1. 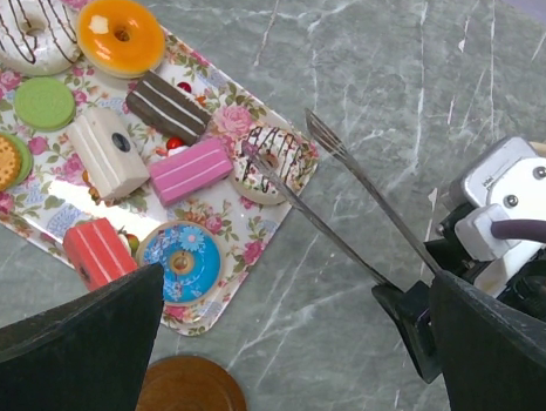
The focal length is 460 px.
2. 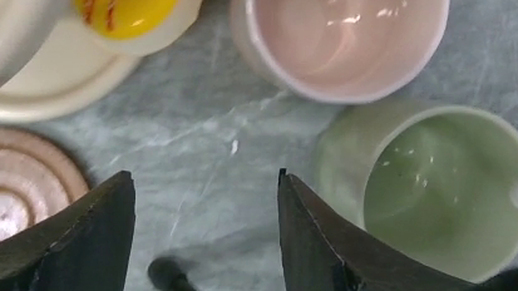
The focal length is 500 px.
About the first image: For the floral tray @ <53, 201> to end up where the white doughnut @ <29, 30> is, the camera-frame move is 1 centimetre to the left, 13 centimetres up and 1 centimetre back.
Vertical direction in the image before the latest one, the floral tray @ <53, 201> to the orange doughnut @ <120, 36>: up.
